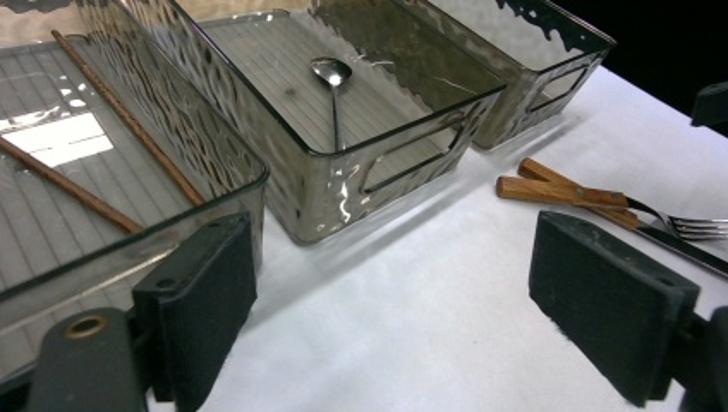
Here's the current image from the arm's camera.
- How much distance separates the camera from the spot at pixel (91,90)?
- 25.9 cm
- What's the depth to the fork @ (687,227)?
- 30.7 cm
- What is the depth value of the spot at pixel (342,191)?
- 19.2 cm
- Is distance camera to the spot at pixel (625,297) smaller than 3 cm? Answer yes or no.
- No
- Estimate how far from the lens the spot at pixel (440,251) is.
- 24.0 cm
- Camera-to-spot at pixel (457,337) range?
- 20.5 cm
